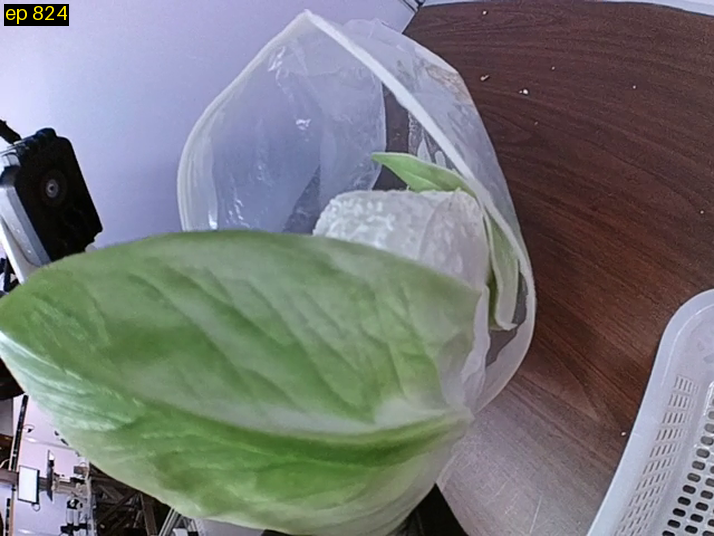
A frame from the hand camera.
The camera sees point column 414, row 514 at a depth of six centimetres.
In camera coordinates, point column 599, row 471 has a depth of twenty-three centimetres.
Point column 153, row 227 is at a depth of sixty-four centimetres.
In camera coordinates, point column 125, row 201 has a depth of sixty centimetres.
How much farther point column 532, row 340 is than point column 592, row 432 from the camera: seven centimetres.
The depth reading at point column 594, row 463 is twenty-four centimetres.
